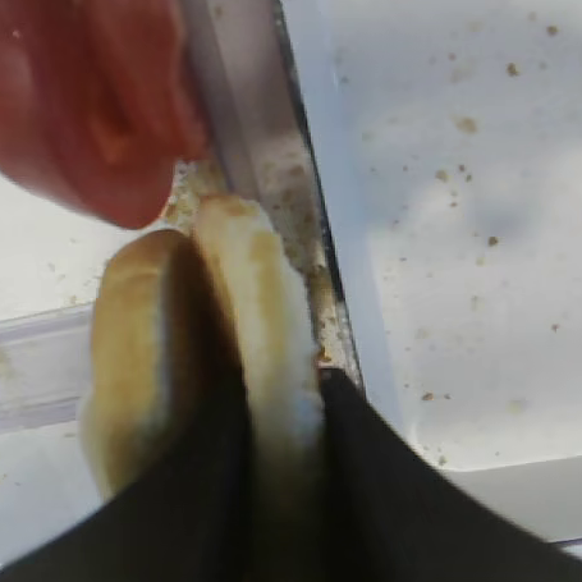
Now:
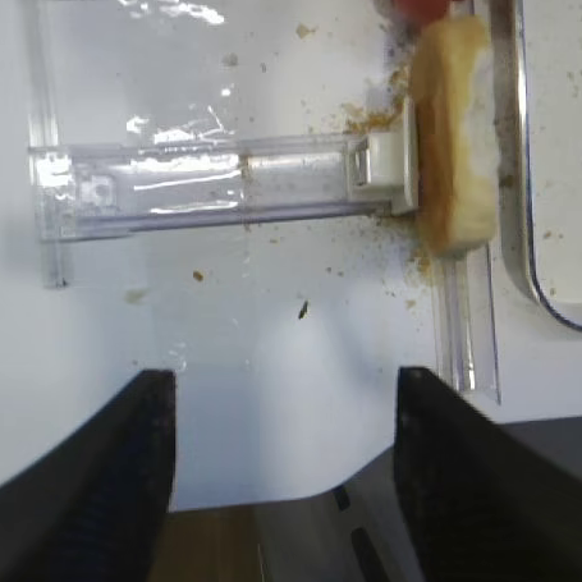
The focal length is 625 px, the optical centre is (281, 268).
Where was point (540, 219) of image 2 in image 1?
[415, 377]
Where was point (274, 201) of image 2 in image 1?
[52, 391]
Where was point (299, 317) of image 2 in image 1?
hidden
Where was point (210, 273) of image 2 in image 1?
[2, 475]
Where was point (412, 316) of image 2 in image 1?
hidden
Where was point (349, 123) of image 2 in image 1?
hidden
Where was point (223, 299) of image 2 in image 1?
[27, 500]
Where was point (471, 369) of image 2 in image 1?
hidden
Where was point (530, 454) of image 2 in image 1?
on the gripper
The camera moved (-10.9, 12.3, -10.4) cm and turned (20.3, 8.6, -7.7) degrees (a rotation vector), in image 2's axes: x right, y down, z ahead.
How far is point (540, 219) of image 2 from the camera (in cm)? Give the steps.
In image 1: (415, 377)
Lens distortion: small
With the camera's turn undone = (415, 377) rotated by (-20.3, -8.6, 7.7) degrees = (297, 640)
Shift in y = 640 - 219 = 421 px
Pixels from centre = 640 - 268 = 372 px
Depth = (focal length × move down - pixels from centre × move ahead) / shift = (625 × 12.3 - 372 × (-10.4)) / 421 = (7687.5 - (-3868.8)) / 421 = 11556.3 / 421 = 27.4 cm
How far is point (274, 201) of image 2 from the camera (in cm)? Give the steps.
In image 1: (52, 391)
Lens distortion: small
With the camera's turn undone = (52, 391) rotated by (-20.3, -8.6, 7.7) degrees = (-141, 622)
Shift in y = 622 - 201 = 421 px
Pixels from centre = 622 - 268 = 354 px
Depth = (focal length × move down - pixels from centre × move ahead) / shift = (625 × 12.3 - 354 × (-10.4)) / 421 = (7687.5 - (-3681.6)) / 421 = 11369.1 / 421 = 27.0 cm
